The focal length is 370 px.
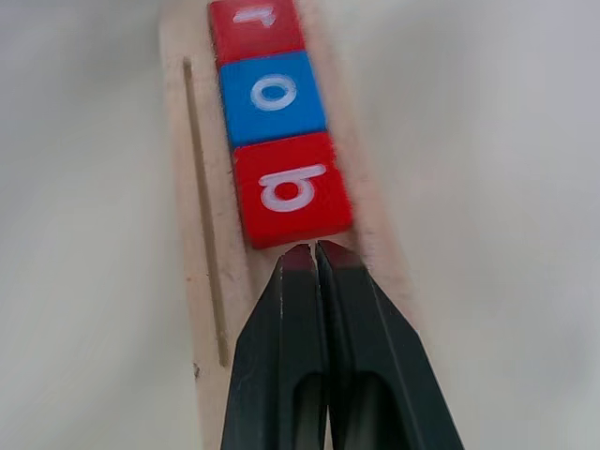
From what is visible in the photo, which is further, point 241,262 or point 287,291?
point 241,262

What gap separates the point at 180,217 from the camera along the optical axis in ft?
0.359

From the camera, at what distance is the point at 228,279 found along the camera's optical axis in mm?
105

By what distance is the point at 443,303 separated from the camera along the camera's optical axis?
0.346 feet

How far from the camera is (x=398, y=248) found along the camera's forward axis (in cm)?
11.1

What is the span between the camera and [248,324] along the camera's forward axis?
0.068m

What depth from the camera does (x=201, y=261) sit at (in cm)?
10.7

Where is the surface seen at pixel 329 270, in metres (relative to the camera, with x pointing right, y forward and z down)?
(0.007, 0.077, 0.009)

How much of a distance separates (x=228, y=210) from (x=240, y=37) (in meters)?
0.062

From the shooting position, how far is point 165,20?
138mm

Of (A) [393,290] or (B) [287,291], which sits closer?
(B) [287,291]

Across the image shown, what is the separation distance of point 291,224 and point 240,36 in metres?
0.071

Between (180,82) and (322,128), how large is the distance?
0.053 meters

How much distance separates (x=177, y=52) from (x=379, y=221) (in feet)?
0.307

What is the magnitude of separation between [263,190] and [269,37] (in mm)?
58

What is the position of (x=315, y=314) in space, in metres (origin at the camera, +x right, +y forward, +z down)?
(0.004, 0.066, 0.016)

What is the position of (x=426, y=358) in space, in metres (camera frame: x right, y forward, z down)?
(0.022, 0.061, 0.022)

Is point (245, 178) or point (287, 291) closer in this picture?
point (287, 291)

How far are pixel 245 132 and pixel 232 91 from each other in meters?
0.016

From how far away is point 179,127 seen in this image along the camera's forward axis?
0.120 m

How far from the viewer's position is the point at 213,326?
100 mm
